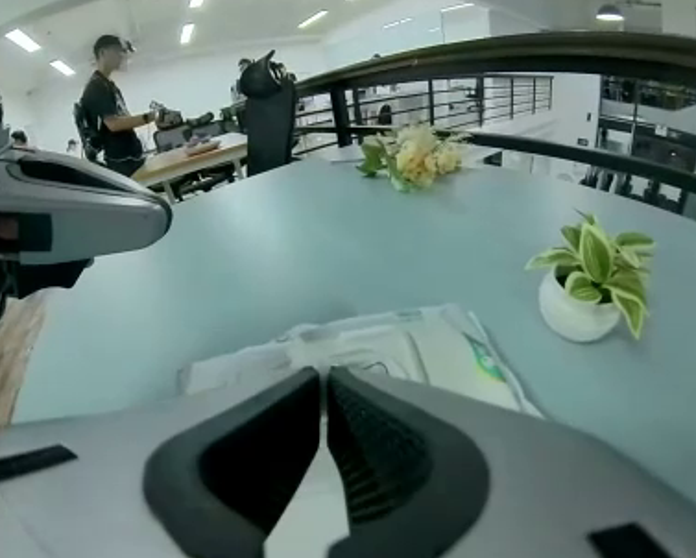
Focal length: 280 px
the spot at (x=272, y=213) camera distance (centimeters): 44.6
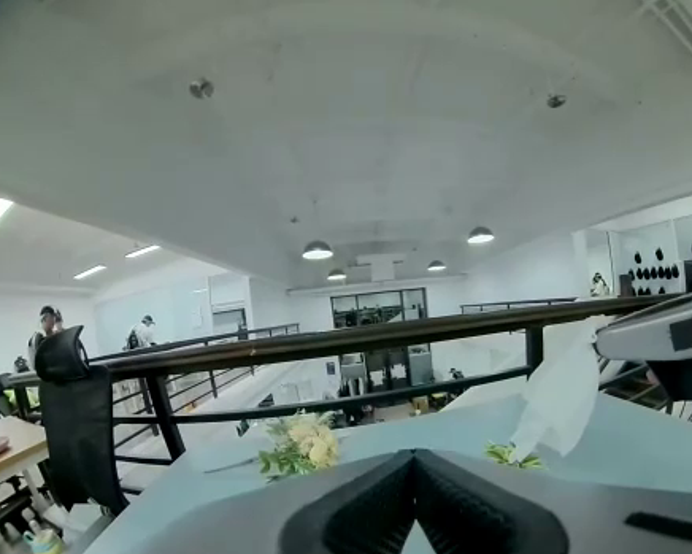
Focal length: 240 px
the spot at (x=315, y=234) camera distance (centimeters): 566.6
